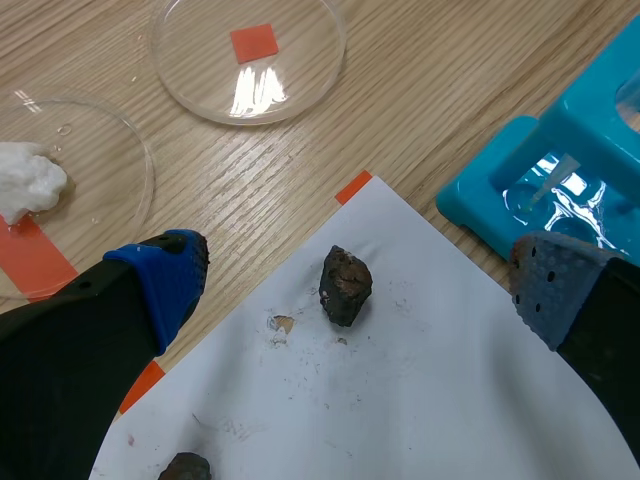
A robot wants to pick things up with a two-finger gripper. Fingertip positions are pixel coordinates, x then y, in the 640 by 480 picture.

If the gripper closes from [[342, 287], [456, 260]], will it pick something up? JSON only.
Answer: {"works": false, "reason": "finger_hits_object"}

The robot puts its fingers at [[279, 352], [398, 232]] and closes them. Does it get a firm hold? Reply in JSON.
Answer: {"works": true}

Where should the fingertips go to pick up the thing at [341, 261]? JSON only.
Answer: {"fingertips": [[292, 273], [395, 303]]}

